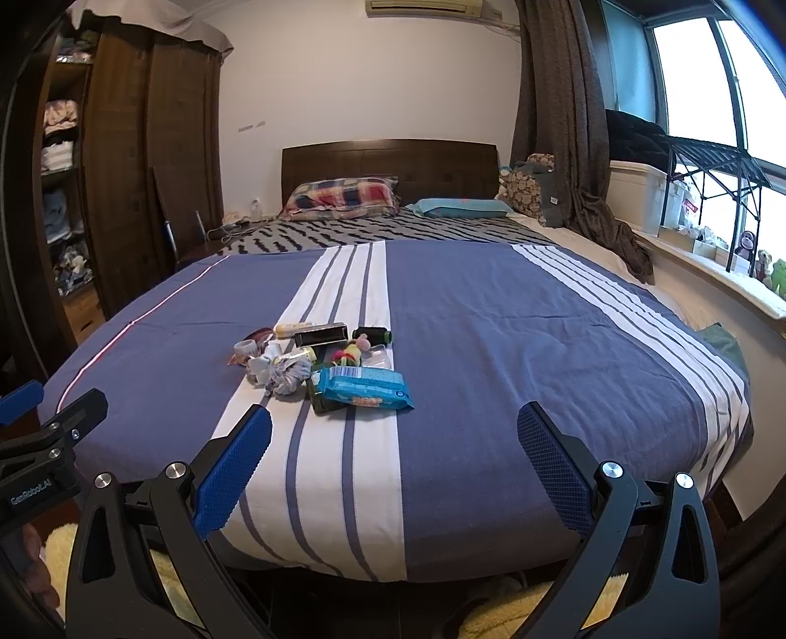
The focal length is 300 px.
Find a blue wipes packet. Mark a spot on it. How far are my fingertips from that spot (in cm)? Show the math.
Where the fingertips would meet: pixel (394, 407), depth ~ 12.9 cm
Blue wipes packet: pixel (350, 385), depth ~ 29.8 cm
Ahead = object depth - fingertip depth = 29.8 - 12.9 = 16.9 cm
Right of the fingertips ~ -4.3 cm
Down from the fingertips ~ 2.5 cm
Distance = sqrt(ahead**2 + right**2 + down**2) = sqrt(16.9**2 + (-4.3)**2 + 2.5**2) = 17.6 cm
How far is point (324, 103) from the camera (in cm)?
164.5
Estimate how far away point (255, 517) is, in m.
0.23
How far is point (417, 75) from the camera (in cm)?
155.2
